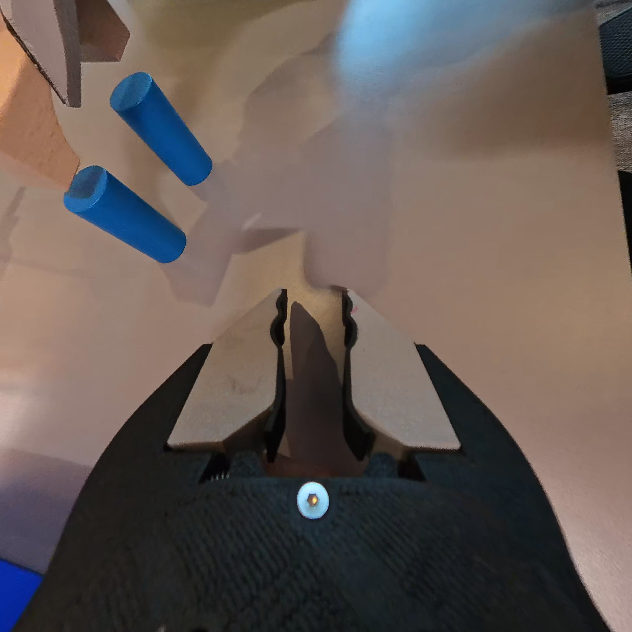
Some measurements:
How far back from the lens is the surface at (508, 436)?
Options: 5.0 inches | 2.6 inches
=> 2.6 inches
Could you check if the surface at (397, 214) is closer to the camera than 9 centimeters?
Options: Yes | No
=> No
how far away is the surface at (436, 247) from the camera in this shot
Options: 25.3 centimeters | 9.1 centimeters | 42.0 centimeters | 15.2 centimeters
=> 15.2 centimeters
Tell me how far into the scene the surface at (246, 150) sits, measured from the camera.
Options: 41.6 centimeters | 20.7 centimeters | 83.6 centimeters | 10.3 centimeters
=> 20.7 centimeters
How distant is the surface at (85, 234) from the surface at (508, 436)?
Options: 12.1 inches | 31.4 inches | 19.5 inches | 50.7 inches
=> 12.1 inches
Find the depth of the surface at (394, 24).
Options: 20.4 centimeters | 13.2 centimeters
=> 20.4 centimeters
